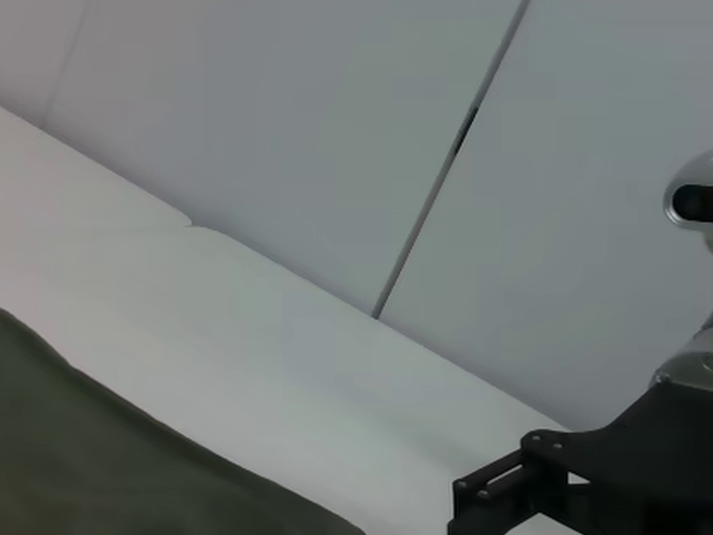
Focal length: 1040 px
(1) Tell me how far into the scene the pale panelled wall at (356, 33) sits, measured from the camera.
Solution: From the viewpoint of this photo, the pale panelled wall at (356, 33) is 89.5cm away.
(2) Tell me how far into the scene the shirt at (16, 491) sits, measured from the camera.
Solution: From the viewpoint of this photo, the shirt at (16, 491) is 43.6cm away.
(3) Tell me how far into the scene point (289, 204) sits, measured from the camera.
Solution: From the viewpoint of this photo, point (289, 204) is 94.1cm away.
